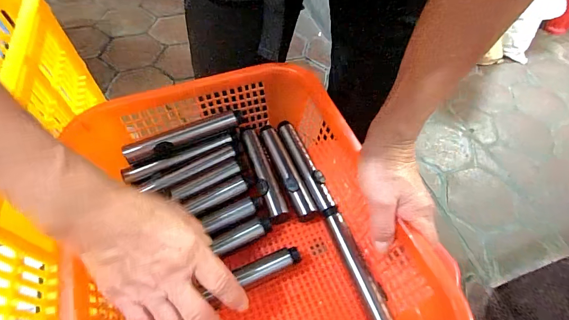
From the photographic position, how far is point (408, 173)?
280 mm

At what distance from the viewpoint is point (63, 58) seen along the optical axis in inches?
18.22

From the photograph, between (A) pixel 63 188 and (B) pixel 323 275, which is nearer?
(A) pixel 63 188

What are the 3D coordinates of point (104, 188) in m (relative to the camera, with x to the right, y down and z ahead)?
(-0.132, 0.022, 0.239)

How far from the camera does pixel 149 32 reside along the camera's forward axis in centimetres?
145.6

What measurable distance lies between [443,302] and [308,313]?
14.0 centimetres

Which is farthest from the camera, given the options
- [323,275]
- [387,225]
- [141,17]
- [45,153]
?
[141,17]

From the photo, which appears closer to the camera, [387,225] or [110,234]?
[110,234]

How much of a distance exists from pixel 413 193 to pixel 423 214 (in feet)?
0.086

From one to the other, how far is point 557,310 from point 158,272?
2.676 feet

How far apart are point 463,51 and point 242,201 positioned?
26.9 centimetres

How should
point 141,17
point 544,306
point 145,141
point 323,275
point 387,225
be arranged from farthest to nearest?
point 141,17 > point 544,306 > point 145,141 > point 323,275 > point 387,225

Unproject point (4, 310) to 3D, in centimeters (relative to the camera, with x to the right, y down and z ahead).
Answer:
(-22.8, 12.4, 26.6)

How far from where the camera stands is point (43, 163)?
0.707ft

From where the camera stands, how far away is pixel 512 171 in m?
0.996

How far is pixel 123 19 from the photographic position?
1.487 m

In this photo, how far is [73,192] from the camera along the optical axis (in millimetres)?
225

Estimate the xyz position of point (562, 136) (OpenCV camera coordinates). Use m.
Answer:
(1.042, -0.086, 1.085)

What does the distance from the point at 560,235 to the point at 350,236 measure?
0.892 m

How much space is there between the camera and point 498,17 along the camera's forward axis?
22.1cm

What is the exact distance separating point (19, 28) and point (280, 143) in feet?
1.041

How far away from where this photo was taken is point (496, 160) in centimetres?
103.1

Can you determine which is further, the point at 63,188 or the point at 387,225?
the point at 387,225
